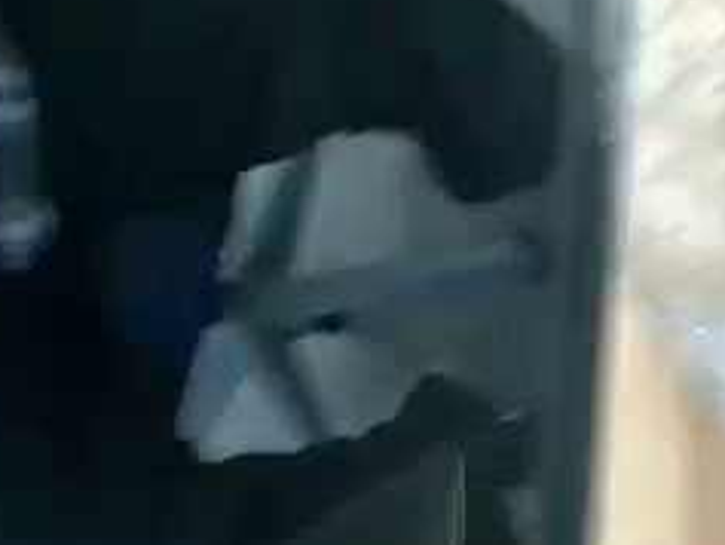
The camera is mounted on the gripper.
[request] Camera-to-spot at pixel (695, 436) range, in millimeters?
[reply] around 263 mm
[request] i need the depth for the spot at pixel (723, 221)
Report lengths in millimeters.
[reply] around 265 mm
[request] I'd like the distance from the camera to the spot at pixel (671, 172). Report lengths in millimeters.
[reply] around 277 mm
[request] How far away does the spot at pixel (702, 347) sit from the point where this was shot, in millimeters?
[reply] around 265 mm
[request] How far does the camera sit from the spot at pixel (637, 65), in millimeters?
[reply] around 289 mm
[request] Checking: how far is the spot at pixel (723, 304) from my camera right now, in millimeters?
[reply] around 262 mm
